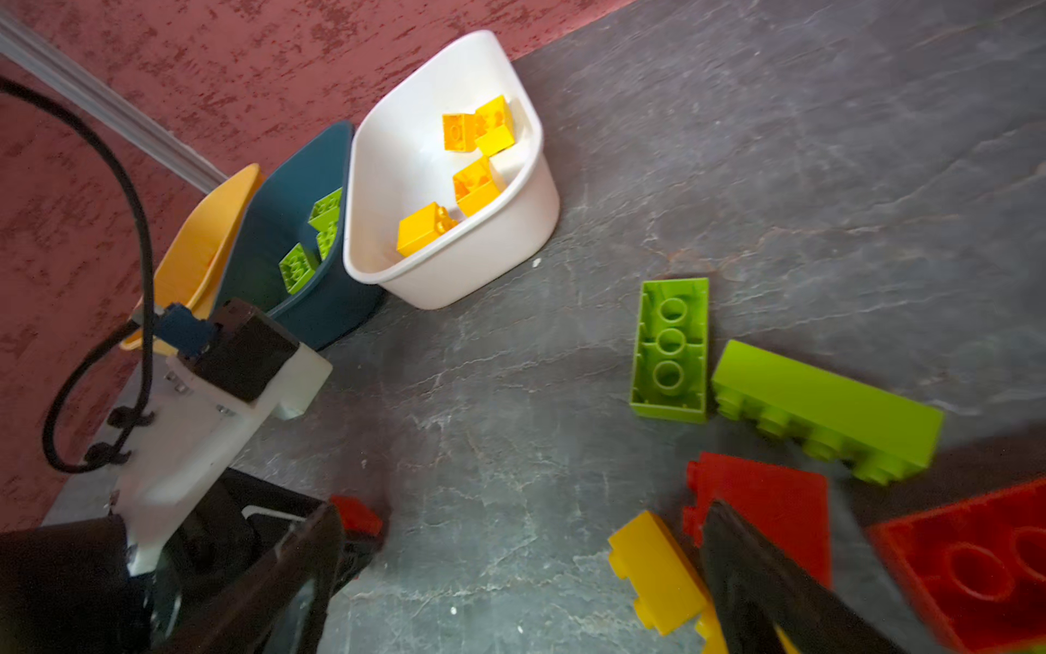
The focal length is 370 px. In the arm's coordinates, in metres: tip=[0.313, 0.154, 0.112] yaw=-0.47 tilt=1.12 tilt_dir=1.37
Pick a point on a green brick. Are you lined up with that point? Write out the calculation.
Green brick: at (855, 423)
Going straight down, the gripper lands at: (601, 545)
Offset right in the picture ≈ 0.095 m
Offset up in the picture ≈ 0.030 m
Picture right, in the arm's axes = (cos(yaw), sin(yaw)) = (cos(-0.47), sin(-0.47)) = (0.892, -0.453)
Picture up, in the arm's axes = (-sin(yaw), cos(yaw)) = (0.453, 0.892)
Move = offset right × picture right + offset up × picture up = 0.095 × (0.892, -0.453) + 0.030 × (0.453, 0.892) = (0.098, -0.016) m
Target = tip + move = (0.313, 0.154) + (0.098, -0.016) = (0.411, 0.138) m
Length of the move = √(0.098² + (-0.016)²) = 0.099 m
Lined up (within 0.02 m)? 0.099 ≥ 0.02, so no
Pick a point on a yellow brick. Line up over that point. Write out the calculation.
Yellow brick: at (648, 559)
Going straight down, the gripper lands at: (601, 545)
Offset right in the picture ≈ 0.018 m
Offset up in the picture ≈ -0.005 m
Picture right, in the arm's axes = (cos(yaw), sin(yaw)) = (cos(-0.47), sin(-0.47)) = (0.892, -0.453)
Picture up, in the arm's axes = (-sin(yaw), cos(yaw)) = (0.453, 0.892)
Move = offset right × picture right + offset up × picture up = 0.018 × (0.892, -0.453) + (-0.005) × (0.453, 0.892) = (0.014, -0.013) m
Target = tip + move = (0.313, 0.154) + (0.014, -0.013) = (0.327, 0.141) m
Length of the move = √(0.014² + (-0.013)²) = 0.019 m
Lined up before moving (within 0.02 m)? 0.019 < 0.02, so yes
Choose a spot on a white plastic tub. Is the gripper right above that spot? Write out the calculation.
White plastic tub: at (401, 167)
Going straight down, the gripper lands at: (601, 545)
Offset right in the picture ≈ -0.172 m
Offset up in the picture ≈ 0.336 m
Picture right, in the arm's axes = (cos(yaw), sin(yaw)) = (cos(-0.47), sin(-0.47)) = (0.892, -0.453)
Picture up, in the arm's axes = (-sin(yaw), cos(yaw)) = (0.453, 0.892)
Move = offset right × picture right + offset up × picture up = -0.172 × (0.892, -0.453) + 0.336 × (0.453, 0.892) = (-0.001, 0.378) m
Target = tip + move = (0.313, 0.154) + (-0.001, 0.378) = (0.312, 0.532) m
Length of the move = √((-0.001)² + 0.378²) = 0.378 m
Lined up (within 0.02 m)? 0.378 ≥ 0.02, so no
